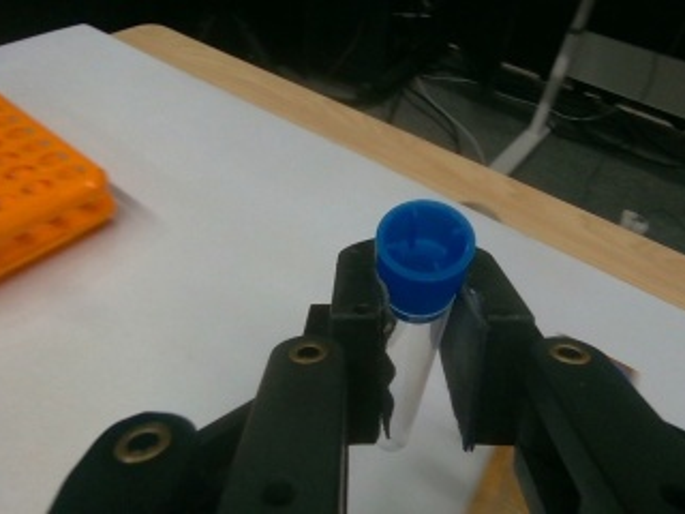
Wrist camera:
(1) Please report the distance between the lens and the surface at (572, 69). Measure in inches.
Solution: Depth: 58.2in.
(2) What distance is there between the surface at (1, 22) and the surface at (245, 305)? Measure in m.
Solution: approx 0.989m
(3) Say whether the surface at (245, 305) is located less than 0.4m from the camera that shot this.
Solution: Yes.
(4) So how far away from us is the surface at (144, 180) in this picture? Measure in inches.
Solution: Maybe 15.7in.
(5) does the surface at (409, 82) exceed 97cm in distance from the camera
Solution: Yes.
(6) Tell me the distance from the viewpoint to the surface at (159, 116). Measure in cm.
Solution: That's 46.8cm.
